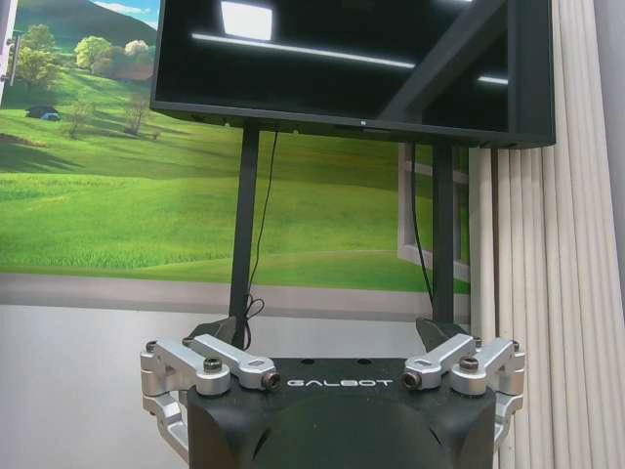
Query: So how far is the TV stand seen at (x=245, y=235) from point (x=30, y=125)?
1: 73.6 centimeters
2: 116.8 centimeters
Result: 1: 73.6 centimeters
Query: So how far is point (x=108, y=133) from point (x=80, y=92)?
1: 5.8 centimeters
2: 15.5 centimeters
3: 9.4 centimeters
Result: 2: 15.5 centimeters
Query: So how far is point (x=270, y=53) from point (x=362, y=349)?
1: 79.8 centimeters
2: 124.4 centimeters
Result: 1: 79.8 centimeters
Query: So how far is point (x=119, y=94) from point (x=463, y=305)?
1: 117.7 centimeters
2: 71.4 centimeters
3: 193.9 centimeters
Result: 1: 117.7 centimeters
